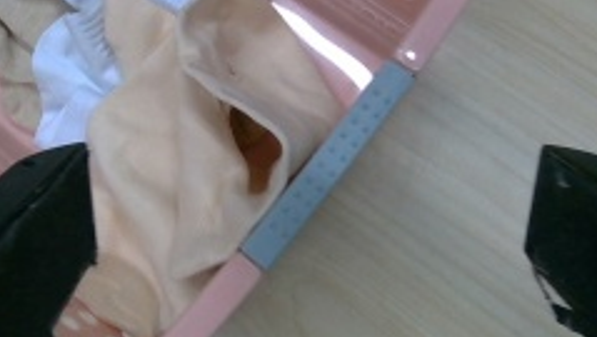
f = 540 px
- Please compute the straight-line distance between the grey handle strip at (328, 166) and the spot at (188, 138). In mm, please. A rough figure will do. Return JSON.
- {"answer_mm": 70}
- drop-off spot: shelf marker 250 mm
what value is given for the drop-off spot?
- 250 mm
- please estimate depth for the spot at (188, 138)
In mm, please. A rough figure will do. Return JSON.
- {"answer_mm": 215}
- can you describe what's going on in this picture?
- a pink plastic container with a grey textured strip on its rim sits on a pale wood-look surface. inside it are soft peach and white fabric items, loosely bunched up. two dark gripper fingers show at the left and right edges.
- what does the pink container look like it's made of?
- it looks like shiny plastic.
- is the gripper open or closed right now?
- it's open
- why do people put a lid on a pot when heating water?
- it keeps the heat in so the water boils faster.
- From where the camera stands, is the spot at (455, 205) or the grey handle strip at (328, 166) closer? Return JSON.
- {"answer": "grey handle strip at (328, 166)"}
